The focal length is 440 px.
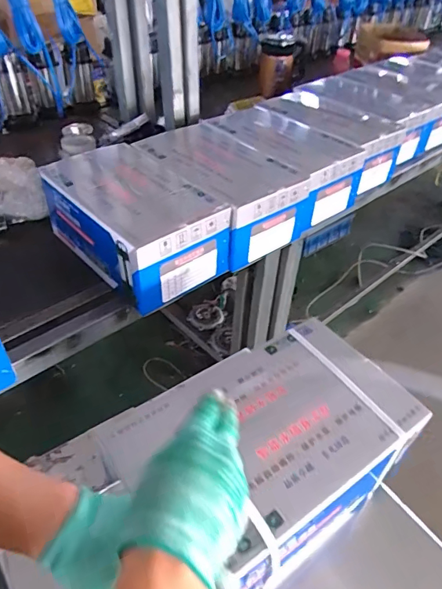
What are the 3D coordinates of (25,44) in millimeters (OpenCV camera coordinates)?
(-498, -635, 1127)

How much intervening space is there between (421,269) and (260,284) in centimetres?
129.1

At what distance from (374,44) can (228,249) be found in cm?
175.9

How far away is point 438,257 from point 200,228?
6.027 ft

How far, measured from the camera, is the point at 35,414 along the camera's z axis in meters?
1.688

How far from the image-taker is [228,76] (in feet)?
6.434

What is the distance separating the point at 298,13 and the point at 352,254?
1.079 m

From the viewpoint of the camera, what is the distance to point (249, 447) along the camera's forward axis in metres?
0.552

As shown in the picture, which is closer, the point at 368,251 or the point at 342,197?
the point at 342,197

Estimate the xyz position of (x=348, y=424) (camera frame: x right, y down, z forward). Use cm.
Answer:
(17.0, 17.4, 59.3)

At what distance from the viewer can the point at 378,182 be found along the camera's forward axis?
4.131ft

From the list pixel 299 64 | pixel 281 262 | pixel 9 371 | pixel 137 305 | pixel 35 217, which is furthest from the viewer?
pixel 299 64

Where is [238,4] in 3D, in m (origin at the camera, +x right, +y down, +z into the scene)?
(0.060, -1.010, 1.543)

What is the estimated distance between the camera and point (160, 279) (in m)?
0.850

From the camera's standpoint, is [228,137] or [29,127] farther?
[29,127]

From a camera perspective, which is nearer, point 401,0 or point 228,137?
point 228,137

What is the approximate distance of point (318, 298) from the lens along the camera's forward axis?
81.58 inches

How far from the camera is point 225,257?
94.5cm

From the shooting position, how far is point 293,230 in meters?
1.047

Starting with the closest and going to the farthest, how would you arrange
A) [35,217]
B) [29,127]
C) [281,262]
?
[35,217]
[281,262]
[29,127]

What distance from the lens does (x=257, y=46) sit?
1.881 meters

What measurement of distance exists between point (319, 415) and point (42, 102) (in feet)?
4.706

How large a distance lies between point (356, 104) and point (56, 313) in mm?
1793
